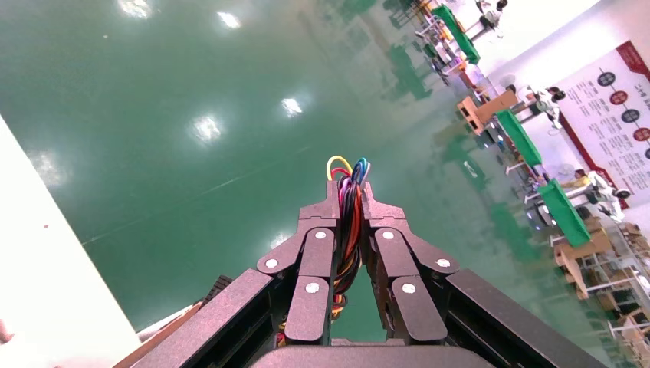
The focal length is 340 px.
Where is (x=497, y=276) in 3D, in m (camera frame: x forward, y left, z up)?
(3.048, -1.567, -0.815)

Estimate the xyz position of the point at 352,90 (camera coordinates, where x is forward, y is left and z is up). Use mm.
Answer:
(2747, -207, 801)

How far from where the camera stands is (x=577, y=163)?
5.694 metres

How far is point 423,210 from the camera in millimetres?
2635

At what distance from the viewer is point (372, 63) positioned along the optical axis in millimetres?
3303

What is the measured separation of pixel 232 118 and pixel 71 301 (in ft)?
4.434

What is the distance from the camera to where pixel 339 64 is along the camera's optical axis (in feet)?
9.184

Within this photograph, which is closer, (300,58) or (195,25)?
(195,25)

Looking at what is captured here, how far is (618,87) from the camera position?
5.287 meters

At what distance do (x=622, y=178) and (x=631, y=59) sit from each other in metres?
1.894

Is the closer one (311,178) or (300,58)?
(311,178)

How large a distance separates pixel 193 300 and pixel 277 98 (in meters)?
1.275

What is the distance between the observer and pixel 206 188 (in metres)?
1.416

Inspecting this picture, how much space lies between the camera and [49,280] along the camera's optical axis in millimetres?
448

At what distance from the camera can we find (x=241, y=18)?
215.5cm

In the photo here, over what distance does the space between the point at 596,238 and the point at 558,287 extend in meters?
1.496

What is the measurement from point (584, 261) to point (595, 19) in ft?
12.425

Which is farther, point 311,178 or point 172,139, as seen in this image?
point 311,178

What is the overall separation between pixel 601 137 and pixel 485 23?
107.81 inches

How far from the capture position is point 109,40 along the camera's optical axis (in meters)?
1.427

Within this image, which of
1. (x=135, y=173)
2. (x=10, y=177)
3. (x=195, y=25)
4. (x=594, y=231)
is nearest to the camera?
(x=10, y=177)

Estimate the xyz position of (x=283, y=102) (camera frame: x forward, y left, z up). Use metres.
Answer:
(2.053, 0.264, 0.523)

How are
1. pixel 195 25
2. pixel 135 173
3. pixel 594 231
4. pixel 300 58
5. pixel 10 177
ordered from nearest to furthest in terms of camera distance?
pixel 10 177
pixel 135 173
pixel 195 25
pixel 300 58
pixel 594 231
